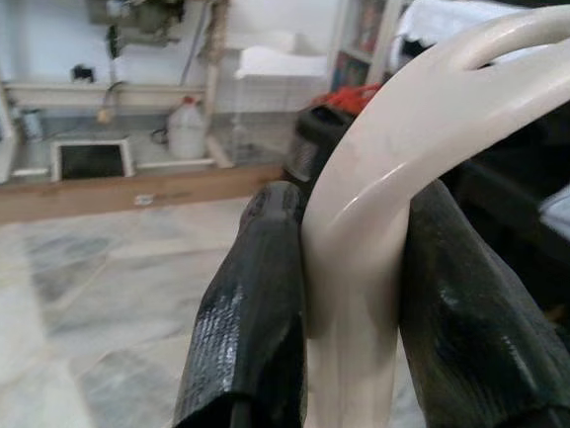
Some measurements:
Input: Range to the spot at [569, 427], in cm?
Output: 7.6 centimeters
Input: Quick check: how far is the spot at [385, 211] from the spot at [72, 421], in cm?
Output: 90.7 centimeters
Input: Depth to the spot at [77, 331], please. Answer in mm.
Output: 905 millimeters
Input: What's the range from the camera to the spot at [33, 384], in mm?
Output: 809 millimeters
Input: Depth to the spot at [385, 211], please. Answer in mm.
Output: 61 millimeters
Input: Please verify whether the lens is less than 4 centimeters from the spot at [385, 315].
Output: no
